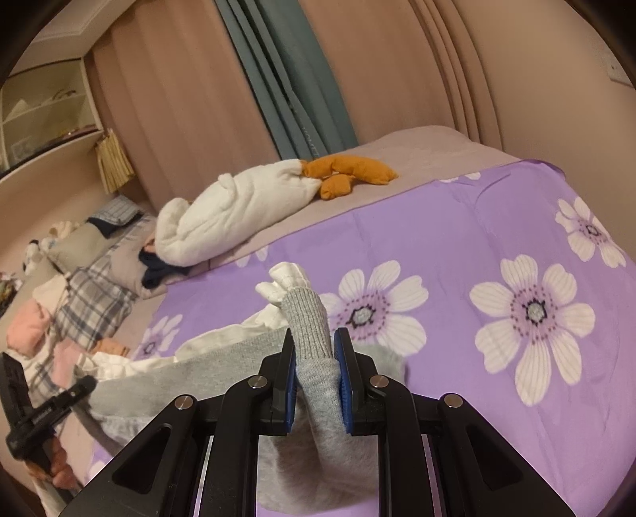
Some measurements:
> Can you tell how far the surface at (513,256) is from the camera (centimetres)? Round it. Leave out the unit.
35
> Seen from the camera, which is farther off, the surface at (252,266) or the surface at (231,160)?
surface at (231,160)
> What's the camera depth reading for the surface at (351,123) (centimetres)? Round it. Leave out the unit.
113
